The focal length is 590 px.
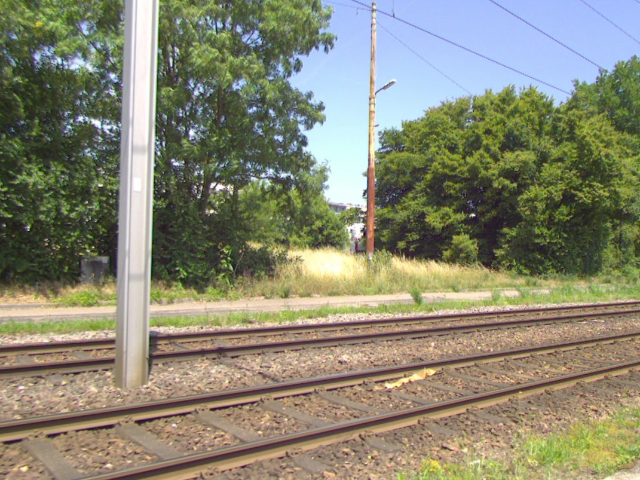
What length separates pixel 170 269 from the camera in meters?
18.3

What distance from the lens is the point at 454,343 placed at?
9739mm

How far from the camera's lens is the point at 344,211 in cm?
4483

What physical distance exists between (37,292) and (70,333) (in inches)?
265

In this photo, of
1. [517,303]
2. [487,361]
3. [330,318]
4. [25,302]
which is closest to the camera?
[487,361]

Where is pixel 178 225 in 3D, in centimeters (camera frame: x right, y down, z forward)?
(-432, -41, 1831)

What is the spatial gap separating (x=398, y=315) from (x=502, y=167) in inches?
869

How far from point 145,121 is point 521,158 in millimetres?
29700

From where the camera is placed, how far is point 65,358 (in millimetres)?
7754

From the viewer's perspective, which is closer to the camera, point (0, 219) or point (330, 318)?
point (330, 318)

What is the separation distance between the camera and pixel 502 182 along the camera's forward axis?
108 feet

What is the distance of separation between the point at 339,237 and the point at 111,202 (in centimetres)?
5275

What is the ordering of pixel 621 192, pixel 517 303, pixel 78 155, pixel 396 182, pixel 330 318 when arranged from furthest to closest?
pixel 396 182, pixel 621 192, pixel 78 155, pixel 517 303, pixel 330 318

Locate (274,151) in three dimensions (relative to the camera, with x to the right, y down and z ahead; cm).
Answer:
(-160, -299, 2116)

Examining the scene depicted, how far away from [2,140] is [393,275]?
15.0 meters

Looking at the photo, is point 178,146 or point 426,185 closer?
point 178,146

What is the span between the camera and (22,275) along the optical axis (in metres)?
15.4

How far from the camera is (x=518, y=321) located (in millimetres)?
12485

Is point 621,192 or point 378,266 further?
point 621,192

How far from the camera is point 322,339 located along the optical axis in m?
9.14

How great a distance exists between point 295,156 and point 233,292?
568 cm

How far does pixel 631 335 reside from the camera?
1135cm

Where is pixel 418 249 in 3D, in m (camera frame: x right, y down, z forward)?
(6.59, 0.62, 39.77)
